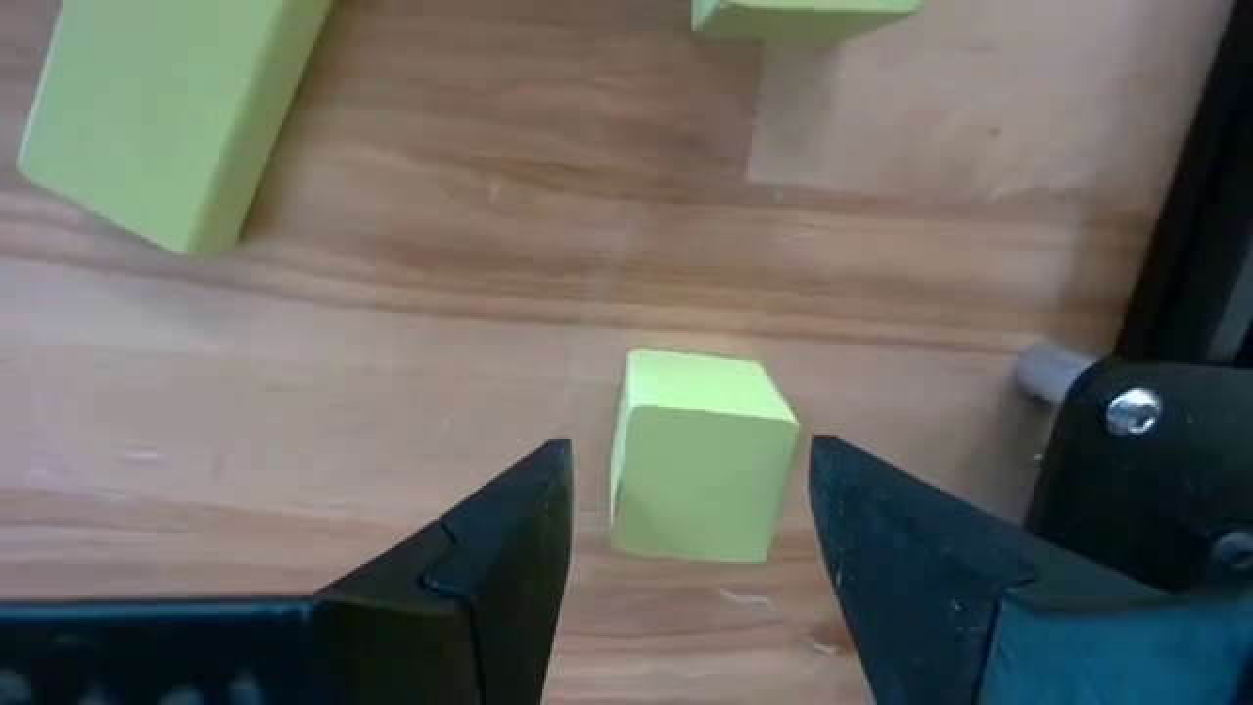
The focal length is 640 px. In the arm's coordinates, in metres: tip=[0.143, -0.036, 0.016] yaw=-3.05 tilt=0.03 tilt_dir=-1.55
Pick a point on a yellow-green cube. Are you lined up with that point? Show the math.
Yellow-green cube: at (701, 455)
Going straight down, the gripper lands at: (697, 460)
Error right in the image ≈ 0.001 m
Error up in the image ≈ 0.001 m
Image right, in the arm's axes = (cos(yaw), sin(yaw)) = (cos(-3.05), sin(-3.05)) = (-0.996, -0.091)
Image up, in the arm's axes = (-sin(yaw), cos(yaw)) = (0.091, -0.996)
Move = error right × image right + error up × image up = 0.001 × (-0.996, -0.091) + 0.001 × (0.091, -0.996) = (-0.001, -0.001) m
Goal = tip + move = (0.143, -0.036) + (-0.001, -0.001) = (0.142, -0.037) m
Length of the move = √((-0.001)² + (-0.001)²) = 0.001 m
Lined up (within 0.02 m)? 0.001 < 0.02, so yes
